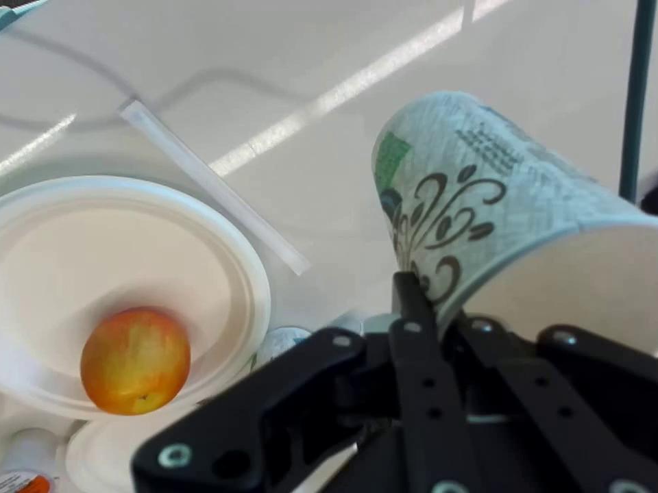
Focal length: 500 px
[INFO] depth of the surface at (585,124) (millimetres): 393
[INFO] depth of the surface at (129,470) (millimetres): 80
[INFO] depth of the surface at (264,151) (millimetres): 347
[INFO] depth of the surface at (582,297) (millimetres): 179
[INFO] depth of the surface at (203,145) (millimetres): 335
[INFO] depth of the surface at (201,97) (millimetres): 319
